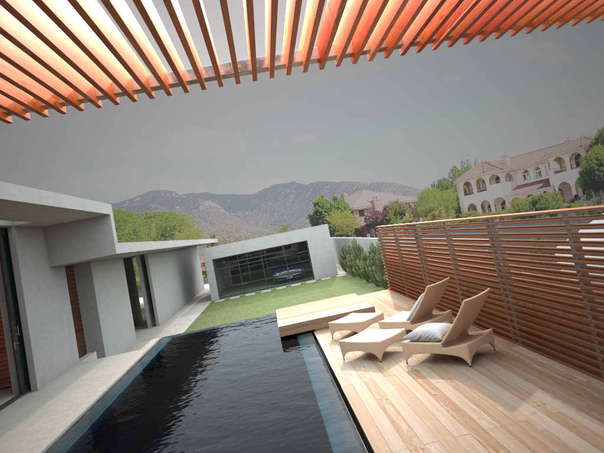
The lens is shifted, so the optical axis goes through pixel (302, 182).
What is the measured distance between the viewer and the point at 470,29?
11.1 ft

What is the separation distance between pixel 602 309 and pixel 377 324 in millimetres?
5309

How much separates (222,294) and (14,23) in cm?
2632

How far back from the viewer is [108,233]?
12.0 m

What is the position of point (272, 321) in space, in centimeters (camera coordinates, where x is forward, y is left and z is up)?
(1290, 72, -343)

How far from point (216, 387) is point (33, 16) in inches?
269

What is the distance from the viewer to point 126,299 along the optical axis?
1728 centimetres

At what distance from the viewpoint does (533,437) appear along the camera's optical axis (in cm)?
434

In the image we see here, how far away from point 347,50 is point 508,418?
3.71 metres

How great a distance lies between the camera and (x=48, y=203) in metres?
8.61

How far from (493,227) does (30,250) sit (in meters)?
9.24

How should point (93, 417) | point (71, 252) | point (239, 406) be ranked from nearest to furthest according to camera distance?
1. point (239, 406)
2. point (93, 417)
3. point (71, 252)

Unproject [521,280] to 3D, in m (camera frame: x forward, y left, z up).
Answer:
(6.66, -2.81, -1.25)

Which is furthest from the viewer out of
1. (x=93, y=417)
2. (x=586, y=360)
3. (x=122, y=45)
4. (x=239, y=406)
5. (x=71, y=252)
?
(x=71, y=252)

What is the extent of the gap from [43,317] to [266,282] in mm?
17292

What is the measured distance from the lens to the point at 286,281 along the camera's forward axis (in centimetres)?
2781

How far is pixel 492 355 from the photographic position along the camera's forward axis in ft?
22.1

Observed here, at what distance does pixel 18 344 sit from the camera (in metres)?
10.2

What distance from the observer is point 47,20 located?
2.27 metres

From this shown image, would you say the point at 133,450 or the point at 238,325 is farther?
the point at 238,325

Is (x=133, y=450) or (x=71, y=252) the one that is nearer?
(x=133, y=450)

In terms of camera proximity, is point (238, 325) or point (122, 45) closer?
point (122, 45)

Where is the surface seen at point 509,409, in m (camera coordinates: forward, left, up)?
(4.99, -1.99, -2.17)
